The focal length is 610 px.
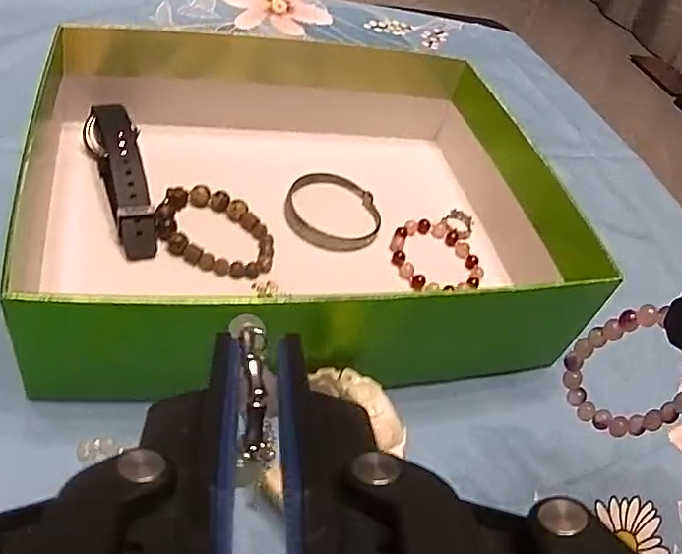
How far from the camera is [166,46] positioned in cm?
33.3

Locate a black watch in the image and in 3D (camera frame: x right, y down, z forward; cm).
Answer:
(121, 175), at (-11.6, -5.3, 30.3)

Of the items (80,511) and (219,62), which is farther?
(219,62)

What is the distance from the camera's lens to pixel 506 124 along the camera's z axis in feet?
1.195

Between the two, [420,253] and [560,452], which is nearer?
[560,452]

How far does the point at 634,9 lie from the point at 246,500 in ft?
9.144

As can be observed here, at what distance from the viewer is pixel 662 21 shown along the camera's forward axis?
86.08 inches

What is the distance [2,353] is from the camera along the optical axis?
0.244m

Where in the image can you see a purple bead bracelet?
(634, 365)

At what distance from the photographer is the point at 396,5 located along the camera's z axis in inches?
70.97

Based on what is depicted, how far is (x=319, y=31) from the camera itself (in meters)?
0.536

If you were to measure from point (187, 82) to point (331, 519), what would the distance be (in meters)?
0.333

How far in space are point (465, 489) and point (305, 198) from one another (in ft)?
0.646

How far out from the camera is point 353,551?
0.239 feet

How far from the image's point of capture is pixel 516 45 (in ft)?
2.112

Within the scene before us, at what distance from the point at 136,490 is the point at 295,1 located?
0.565 metres

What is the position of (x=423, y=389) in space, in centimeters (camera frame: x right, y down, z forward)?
(4.2, 5.7, 30.0)

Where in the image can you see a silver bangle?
(332,213)

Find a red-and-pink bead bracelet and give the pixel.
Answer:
(435, 250)

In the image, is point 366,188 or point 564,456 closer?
point 564,456

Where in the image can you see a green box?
(311, 349)

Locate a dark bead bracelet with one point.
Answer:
(220, 229)

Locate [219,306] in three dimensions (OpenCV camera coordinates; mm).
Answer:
(-42, 11, 209)
